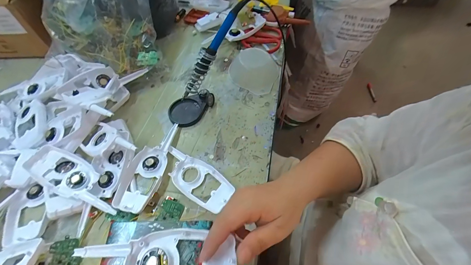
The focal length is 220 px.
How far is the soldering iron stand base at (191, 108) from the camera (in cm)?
44.5
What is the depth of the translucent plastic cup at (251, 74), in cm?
48.5
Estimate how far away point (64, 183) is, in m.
0.34
